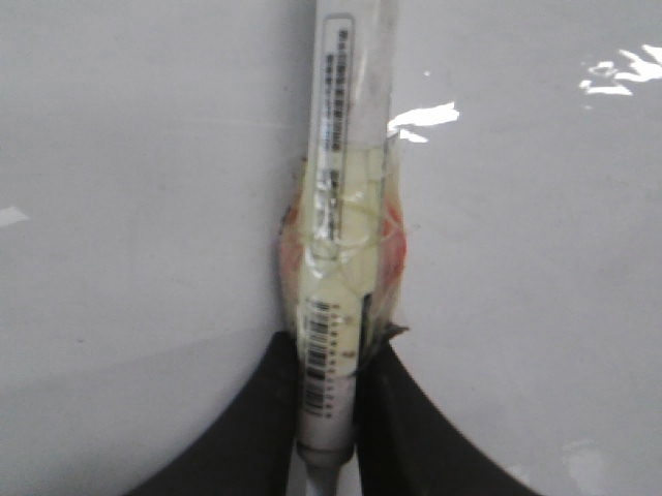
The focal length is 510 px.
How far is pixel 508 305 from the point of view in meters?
0.14

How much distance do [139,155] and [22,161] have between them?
24mm

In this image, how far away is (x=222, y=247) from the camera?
0.12m

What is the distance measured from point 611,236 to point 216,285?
0.10m

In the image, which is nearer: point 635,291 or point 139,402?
point 139,402

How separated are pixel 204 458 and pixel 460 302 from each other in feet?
0.28

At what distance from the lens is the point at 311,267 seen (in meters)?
0.09

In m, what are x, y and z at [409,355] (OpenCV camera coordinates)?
(0.021, 0.034, 0.136)

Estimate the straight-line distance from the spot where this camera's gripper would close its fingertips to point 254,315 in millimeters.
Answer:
22

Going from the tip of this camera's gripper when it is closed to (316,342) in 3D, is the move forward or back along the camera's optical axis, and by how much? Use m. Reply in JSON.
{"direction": "back", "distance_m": 0.020}

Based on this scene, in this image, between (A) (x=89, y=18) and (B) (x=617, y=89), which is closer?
(A) (x=89, y=18)

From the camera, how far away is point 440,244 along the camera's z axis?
132mm

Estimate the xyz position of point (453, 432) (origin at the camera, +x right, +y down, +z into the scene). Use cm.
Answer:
(1.8, 3.1, 7.7)

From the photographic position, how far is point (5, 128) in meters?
0.11

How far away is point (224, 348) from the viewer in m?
0.12

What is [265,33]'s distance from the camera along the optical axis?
0.11 m

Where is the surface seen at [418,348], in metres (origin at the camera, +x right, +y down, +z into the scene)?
(0.023, 0.032, 0.136)

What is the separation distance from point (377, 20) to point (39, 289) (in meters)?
0.09

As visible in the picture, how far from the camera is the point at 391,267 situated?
104 millimetres

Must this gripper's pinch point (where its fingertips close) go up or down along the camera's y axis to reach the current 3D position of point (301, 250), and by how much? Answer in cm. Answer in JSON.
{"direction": "up", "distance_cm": 2.9}

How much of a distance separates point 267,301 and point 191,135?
0.04 meters

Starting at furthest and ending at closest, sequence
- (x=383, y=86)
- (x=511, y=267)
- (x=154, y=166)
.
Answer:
(x=511, y=267), (x=154, y=166), (x=383, y=86)

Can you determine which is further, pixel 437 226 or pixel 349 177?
pixel 437 226

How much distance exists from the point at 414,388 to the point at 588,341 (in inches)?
3.09

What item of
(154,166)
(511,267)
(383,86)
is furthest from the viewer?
(511,267)

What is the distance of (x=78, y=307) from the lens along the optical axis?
114mm

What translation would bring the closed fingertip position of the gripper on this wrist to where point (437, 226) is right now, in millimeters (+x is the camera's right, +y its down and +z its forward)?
(27, -33, 14)
